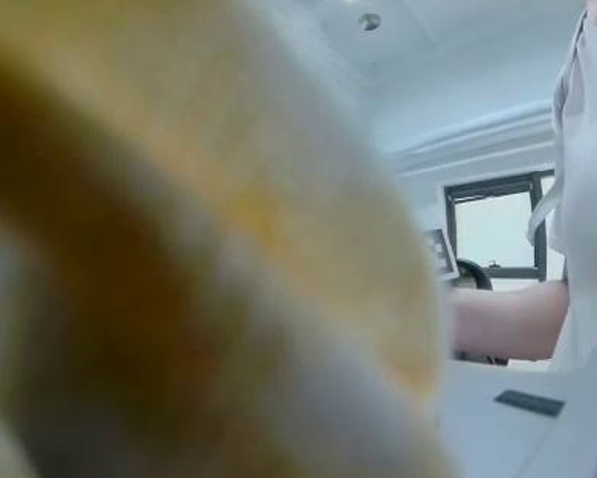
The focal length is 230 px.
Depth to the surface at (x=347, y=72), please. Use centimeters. Its depth is about 227.4 centimeters.
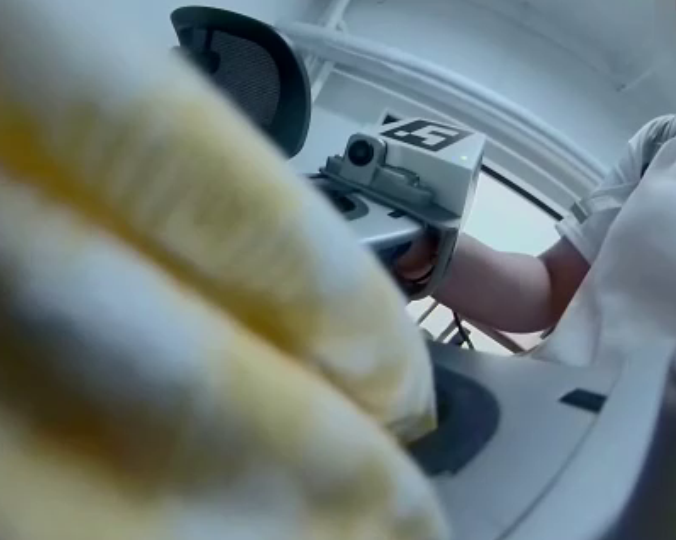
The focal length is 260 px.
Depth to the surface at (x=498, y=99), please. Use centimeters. Its depth is about 153.2 centimeters.
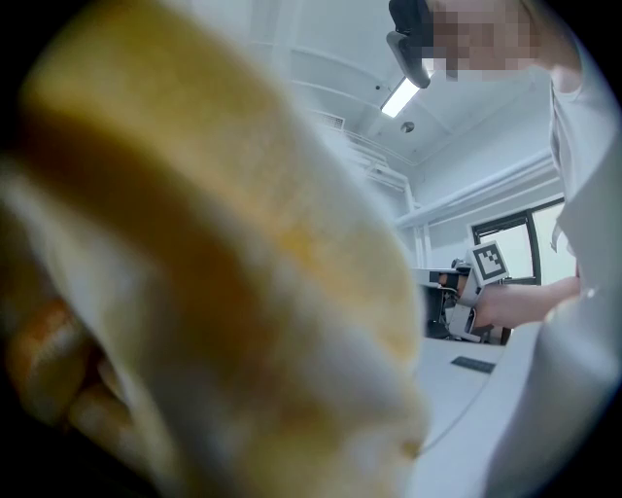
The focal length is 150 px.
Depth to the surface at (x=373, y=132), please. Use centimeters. Its depth is about 186.7 centimeters.
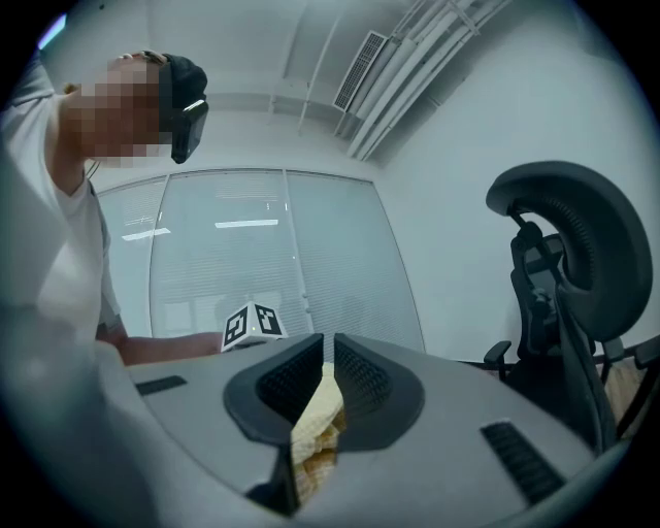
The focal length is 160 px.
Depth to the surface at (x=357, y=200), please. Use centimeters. Its depth is about 162.7 centimeters.
